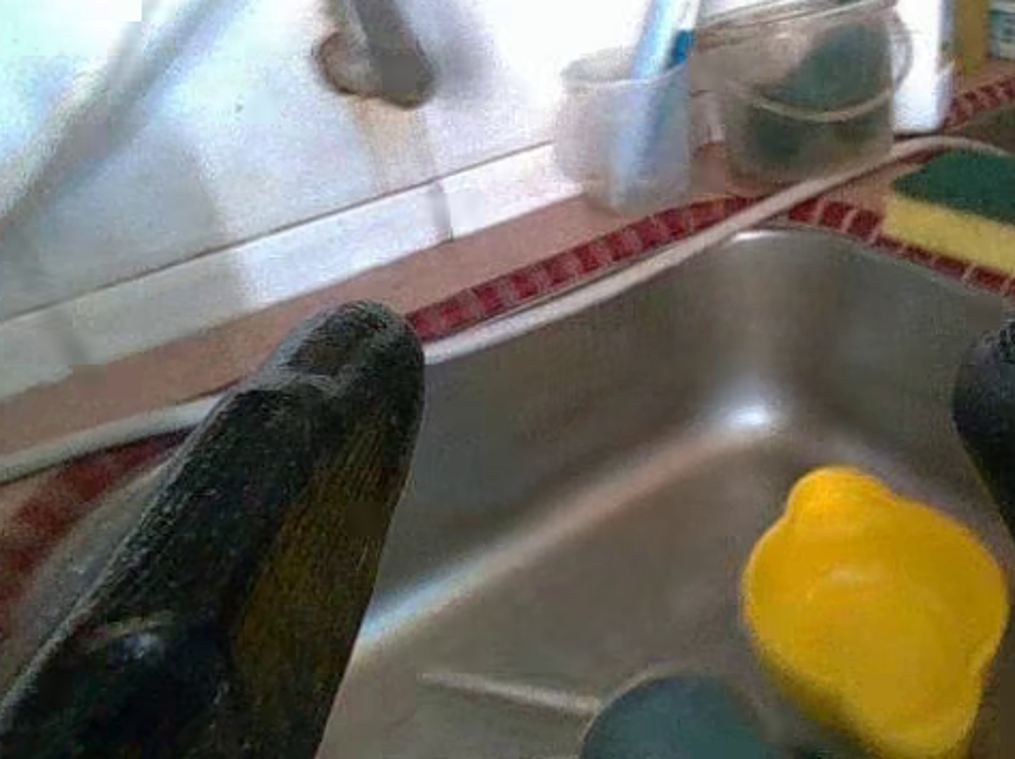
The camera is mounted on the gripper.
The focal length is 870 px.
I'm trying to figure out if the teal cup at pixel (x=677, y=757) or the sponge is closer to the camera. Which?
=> The teal cup
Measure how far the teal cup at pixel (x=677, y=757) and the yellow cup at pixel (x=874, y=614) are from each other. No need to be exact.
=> 109 millimeters
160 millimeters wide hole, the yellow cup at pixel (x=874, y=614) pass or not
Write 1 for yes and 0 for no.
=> 1
